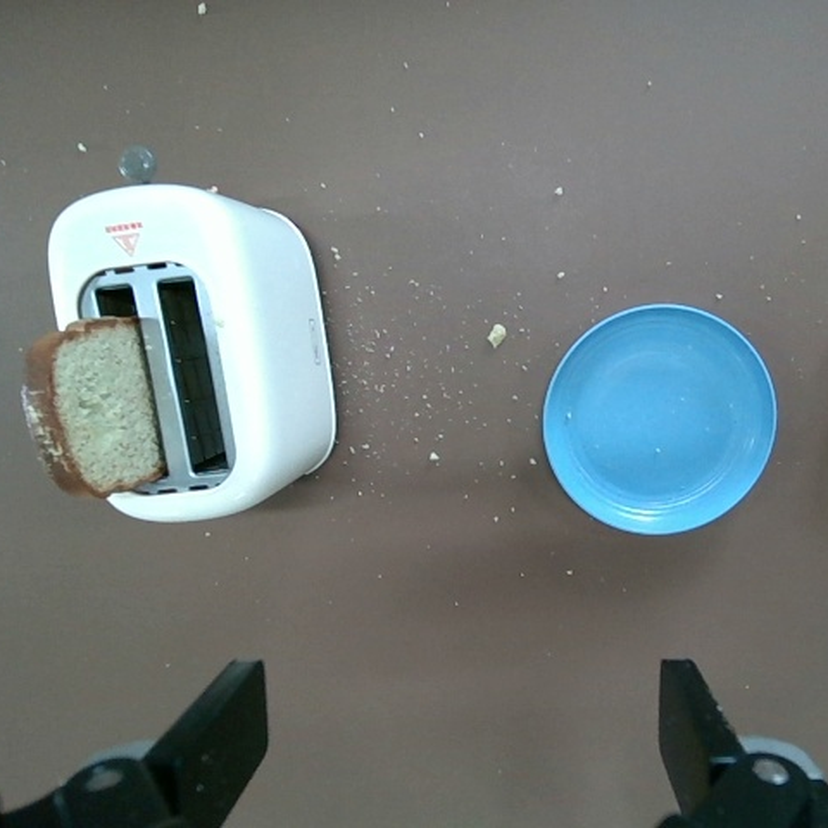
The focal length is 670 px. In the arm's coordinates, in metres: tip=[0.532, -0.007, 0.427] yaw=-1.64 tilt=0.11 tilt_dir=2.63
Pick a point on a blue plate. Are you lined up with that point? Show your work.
Blue plate: at (661, 413)
Spot straight below the gripper: (518, 401)
Gap right in the picture ≈ 0.124 m
Gap up in the picture ≈ -0.011 m
Picture right, in the arm's axes = (cos(yaw), sin(yaw)) = (cos(-1.64), sin(-1.64)) = (-0.069, -0.998)
Picture up, in the arm's axes = (-sin(yaw), cos(yaw)) = (0.998, -0.069)
Move = gap right × picture right + gap up × picture up = 0.124 × (-0.069, -0.998) + (-0.011) × (0.998, -0.069) = (-0.020, -0.123) m
Target = tip + move = (0.532, -0.007) + (-0.020, -0.123) = (0.512, -0.130) m
Distance to move = √((-0.020)² + (-0.123)²) = 0.125 m
Lined up (within 0.02 m)? 0.125 ≥ 0.02, so no
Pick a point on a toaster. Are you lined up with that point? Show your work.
Toaster: at (216, 276)
Spot straight below the gripper: (518, 401)
Gap right in the picture ≈ -0.183 m
Gap up in the picture ≈ 0.109 m
Picture right, in the arm's axes = (cos(yaw), sin(yaw)) = (cos(-1.64), sin(-1.64)) = (-0.069, -0.998)
Picture up, in the arm's axes = (-sin(yaw), cos(yaw)) = (0.998, -0.069)
Move = gap right × picture right + gap up × picture up = -0.183 × (-0.069, -0.998) + 0.109 × (0.998, -0.069) = (0.121, 0.175) m
Target = tip + move = (0.532, -0.007) + (0.121, 0.175) = (0.653, 0.168) m
Distance to move = √(0.121² + 0.175²) = 0.213 m
Lined up (within 0.02 m)? 0.213 ≥ 0.02, so no
